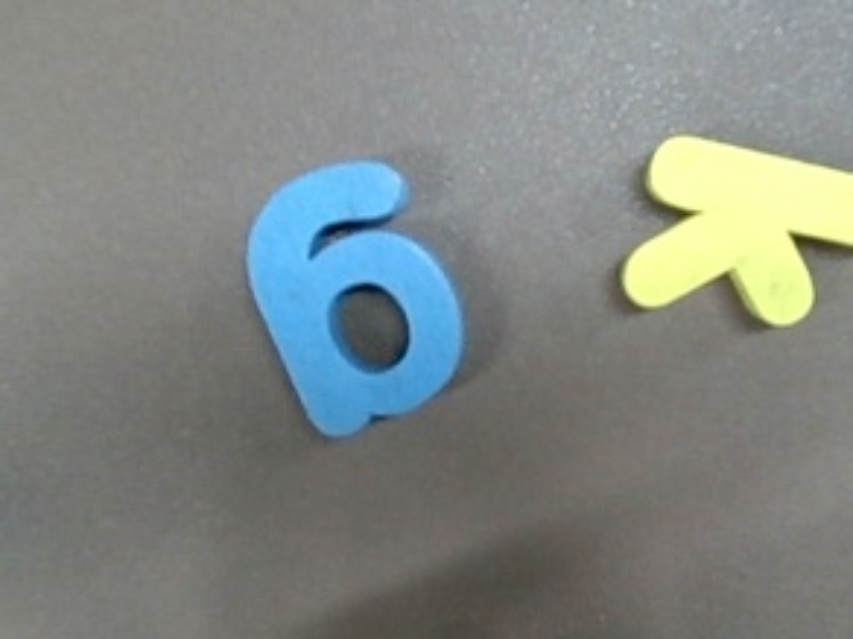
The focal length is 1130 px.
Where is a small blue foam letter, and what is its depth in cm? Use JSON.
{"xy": [302, 264], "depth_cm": 14.3}
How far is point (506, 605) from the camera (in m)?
0.156
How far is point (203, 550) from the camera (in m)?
0.154
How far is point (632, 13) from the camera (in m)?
0.145
